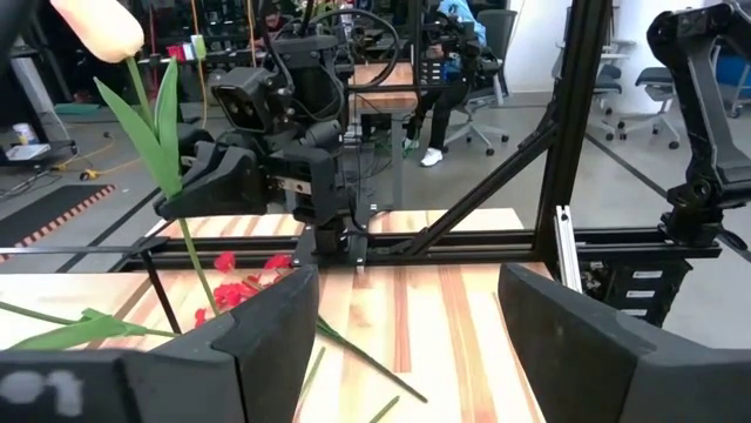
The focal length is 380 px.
Q1. Do you know how far the fingertips are from the long leaf at x=139, y=133? Use meters. Round it. Reply in plain English.
A1. About 0.23 m from the long leaf at x=139, y=133.

